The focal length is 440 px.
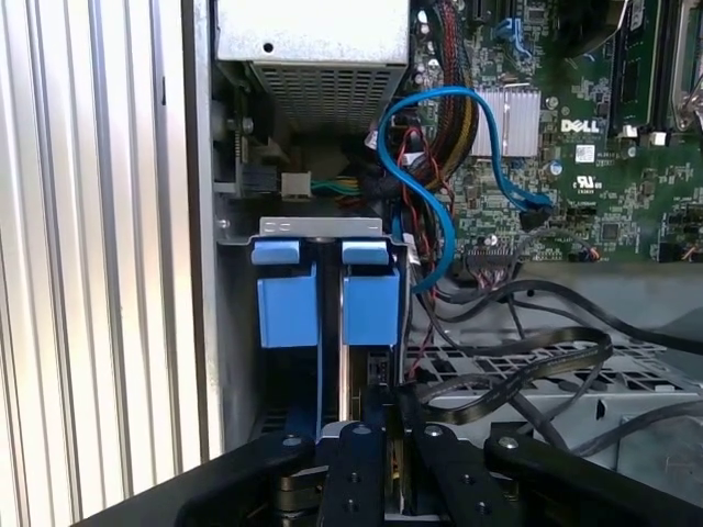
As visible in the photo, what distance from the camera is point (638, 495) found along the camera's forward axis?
0.078m

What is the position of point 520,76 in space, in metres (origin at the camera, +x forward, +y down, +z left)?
(0.283, -0.127, -0.111)

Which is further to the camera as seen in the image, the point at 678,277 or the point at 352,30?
the point at 678,277

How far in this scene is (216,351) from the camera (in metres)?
0.151

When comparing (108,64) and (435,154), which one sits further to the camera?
(108,64)

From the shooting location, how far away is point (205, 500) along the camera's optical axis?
82mm

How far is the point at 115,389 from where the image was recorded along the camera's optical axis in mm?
316

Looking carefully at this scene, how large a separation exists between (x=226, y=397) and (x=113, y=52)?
0.252 m

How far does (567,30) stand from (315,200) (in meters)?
0.182

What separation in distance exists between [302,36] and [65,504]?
37.0cm

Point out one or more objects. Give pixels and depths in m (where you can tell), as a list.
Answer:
- blue wire (441, 209)
- board (572, 165): 0.294 m

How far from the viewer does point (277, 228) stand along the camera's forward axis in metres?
0.156

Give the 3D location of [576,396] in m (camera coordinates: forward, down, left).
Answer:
(0.232, 0.069, -0.121)

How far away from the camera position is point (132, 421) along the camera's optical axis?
0.320 m

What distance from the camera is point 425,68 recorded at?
0.857ft

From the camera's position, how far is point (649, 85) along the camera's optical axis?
0.264 m

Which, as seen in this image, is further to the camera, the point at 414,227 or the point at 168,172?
the point at 168,172
